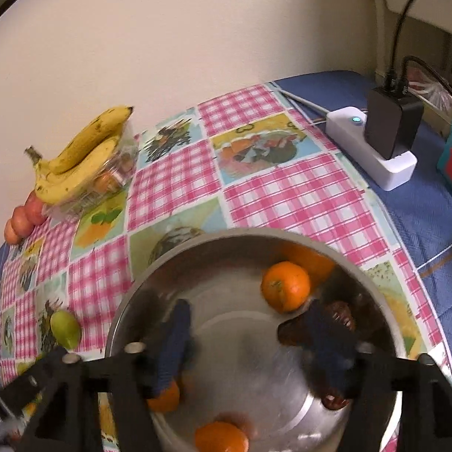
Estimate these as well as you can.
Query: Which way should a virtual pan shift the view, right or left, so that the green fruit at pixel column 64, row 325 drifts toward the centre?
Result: left
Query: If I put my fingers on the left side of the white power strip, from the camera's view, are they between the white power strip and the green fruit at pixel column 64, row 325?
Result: yes
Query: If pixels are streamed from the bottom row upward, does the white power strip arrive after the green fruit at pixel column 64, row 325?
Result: yes
